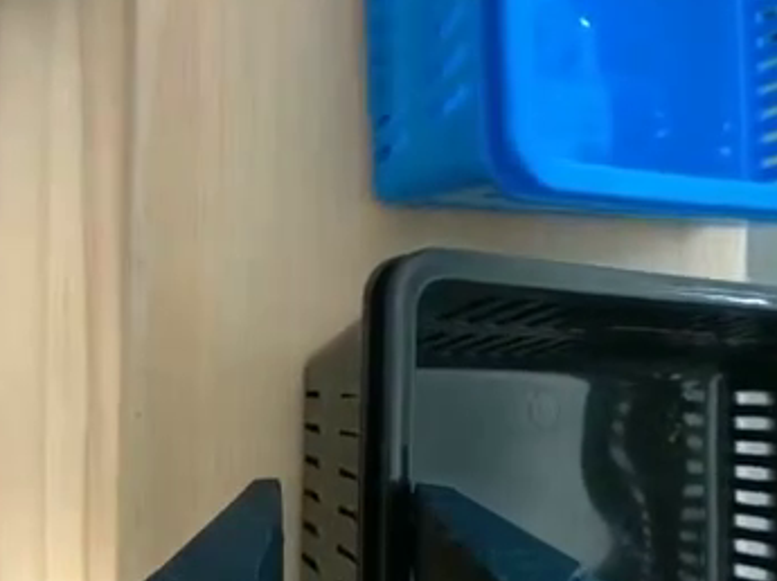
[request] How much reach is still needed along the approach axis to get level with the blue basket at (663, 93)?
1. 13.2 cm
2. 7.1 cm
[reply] 1
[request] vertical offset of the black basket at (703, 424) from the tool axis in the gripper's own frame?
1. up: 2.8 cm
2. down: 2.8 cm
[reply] 2
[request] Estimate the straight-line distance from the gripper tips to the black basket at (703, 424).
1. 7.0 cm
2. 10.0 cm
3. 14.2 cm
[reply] 3
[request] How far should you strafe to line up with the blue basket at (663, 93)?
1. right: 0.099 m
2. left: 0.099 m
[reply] 1
